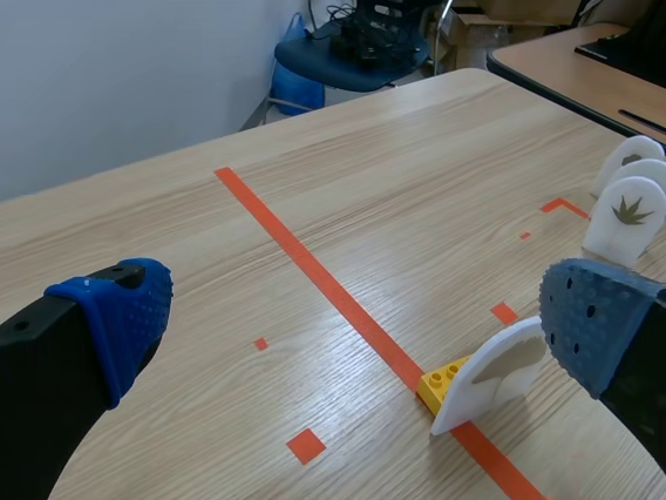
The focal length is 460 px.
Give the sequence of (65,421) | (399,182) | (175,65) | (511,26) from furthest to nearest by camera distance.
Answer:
(511,26) > (175,65) > (399,182) > (65,421)

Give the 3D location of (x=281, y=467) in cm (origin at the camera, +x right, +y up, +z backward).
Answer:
(-3.4, -14.5, -30.1)

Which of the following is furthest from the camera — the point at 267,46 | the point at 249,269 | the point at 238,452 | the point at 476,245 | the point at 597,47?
the point at 267,46

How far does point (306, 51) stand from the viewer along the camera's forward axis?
1.558 metres

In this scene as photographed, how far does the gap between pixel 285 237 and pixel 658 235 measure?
415 mm

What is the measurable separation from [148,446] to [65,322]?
266mm

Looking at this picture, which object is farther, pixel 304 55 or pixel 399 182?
pixel 304 55

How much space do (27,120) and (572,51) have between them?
40.00 inches

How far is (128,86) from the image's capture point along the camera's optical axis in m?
1.055

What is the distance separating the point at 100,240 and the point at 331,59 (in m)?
1.273

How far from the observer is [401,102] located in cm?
69.3

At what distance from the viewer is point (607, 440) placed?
0.337 m

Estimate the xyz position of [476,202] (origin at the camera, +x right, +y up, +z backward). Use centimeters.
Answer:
(16.4, 5.4, -53.4)

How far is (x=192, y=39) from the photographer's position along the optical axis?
1.237 metres

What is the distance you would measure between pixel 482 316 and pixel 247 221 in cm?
24.6

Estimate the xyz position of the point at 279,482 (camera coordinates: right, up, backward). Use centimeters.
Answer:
(-3.5, -15.2, -29.4)

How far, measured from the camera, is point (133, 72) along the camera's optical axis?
105.4 cm

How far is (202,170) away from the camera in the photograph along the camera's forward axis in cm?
53.1

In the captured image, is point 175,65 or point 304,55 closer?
point 175,65

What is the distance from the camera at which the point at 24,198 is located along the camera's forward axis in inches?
18.50

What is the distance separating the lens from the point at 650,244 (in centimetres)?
50.7

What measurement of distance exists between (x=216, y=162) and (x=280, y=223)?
0.133 metres

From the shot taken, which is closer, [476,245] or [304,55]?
[476,245]
